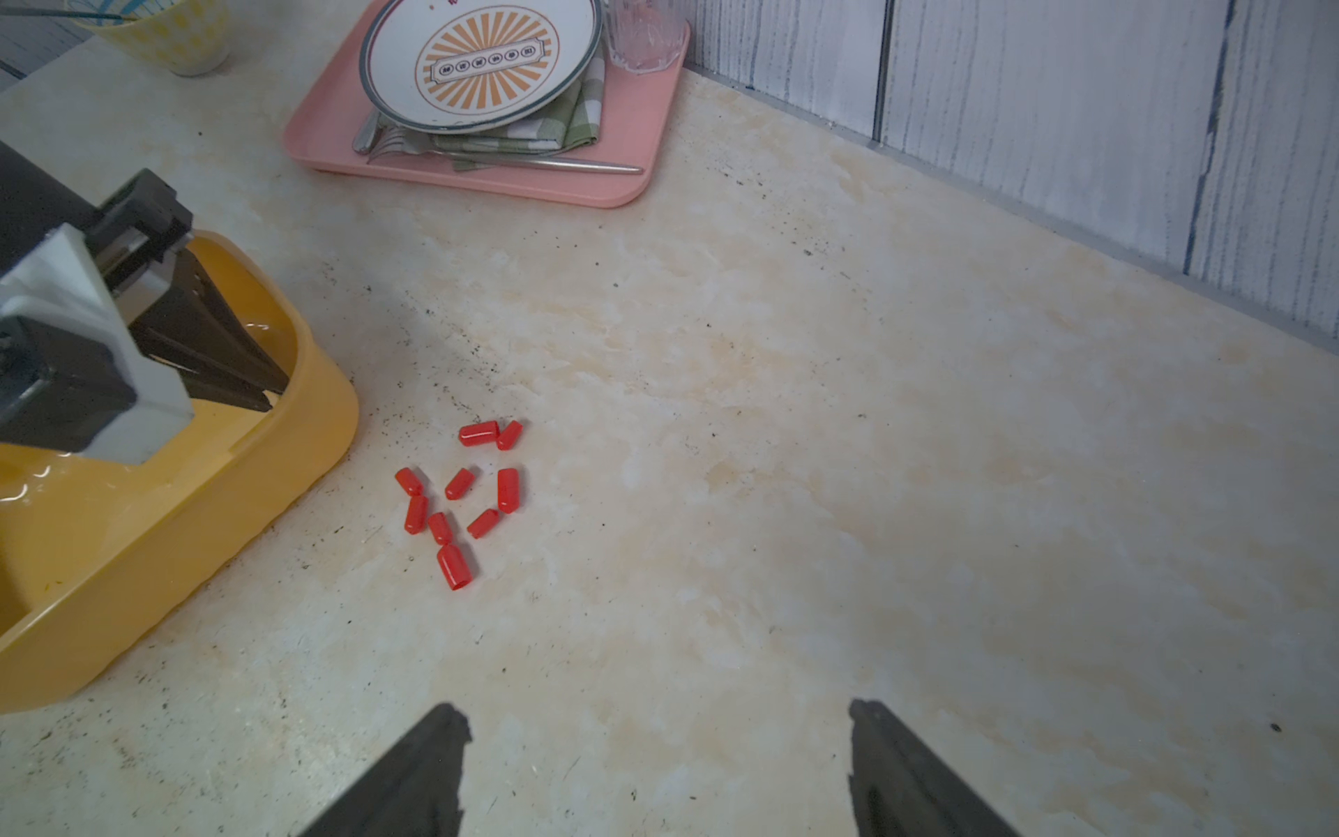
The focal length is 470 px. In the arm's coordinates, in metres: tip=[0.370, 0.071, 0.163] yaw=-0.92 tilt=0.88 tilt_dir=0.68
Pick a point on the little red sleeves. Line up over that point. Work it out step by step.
Little red sleeves: at (458, 485)
Where the gripper would land: (673, 681)
Error right in the picture: about -0.124 m
Error up in the picture: about 0.095 m
Picture right, in the arm's axes = (cos(yaw), sin(yaw)) = (cos(-0.92), sin(-0.92)) = (0.606, -0.796)
Picture up, in the arm's axes = (-sin(yaw), cos(yaw)) = (0.796, 0.606)
Move = error right * picture right + error up * picture up = -0.124 * (0.606, -0.796) + 0.095 * (0.796, 0.606) = (0.000, 0.156) m
New position = tip + move = (0.370, 0.071) + (0.000, 0.156) = (0.370, 0.227) m
Distance to move = sqrt(0.000^2 + 0.156^2) = 0.156 m
Lined up already (within 0.02 m)? 0.156 >= 0.02, so no
